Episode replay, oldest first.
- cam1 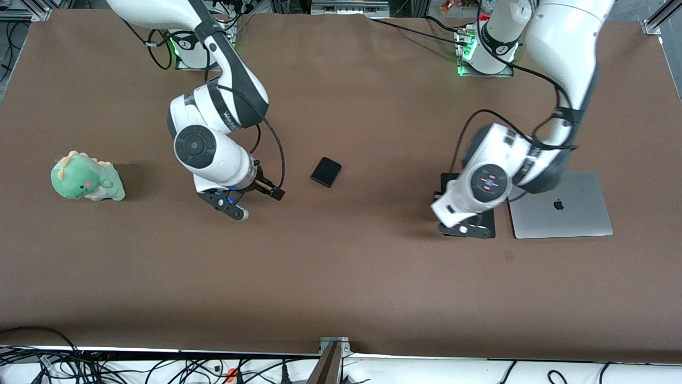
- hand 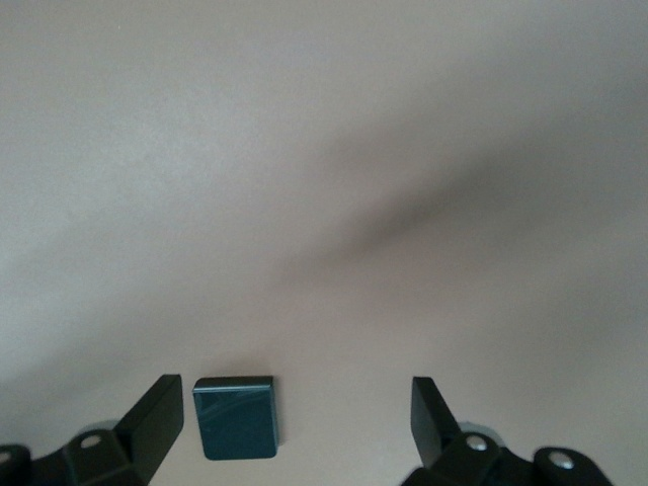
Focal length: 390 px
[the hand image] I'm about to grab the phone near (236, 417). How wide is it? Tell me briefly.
Probably around 7.2 cm.
